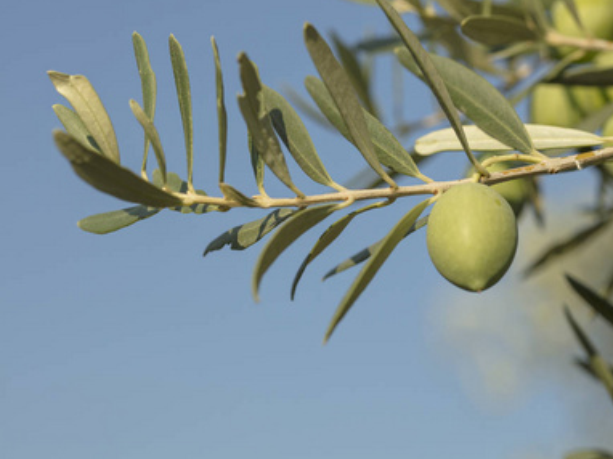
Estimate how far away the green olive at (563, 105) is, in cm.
57.5
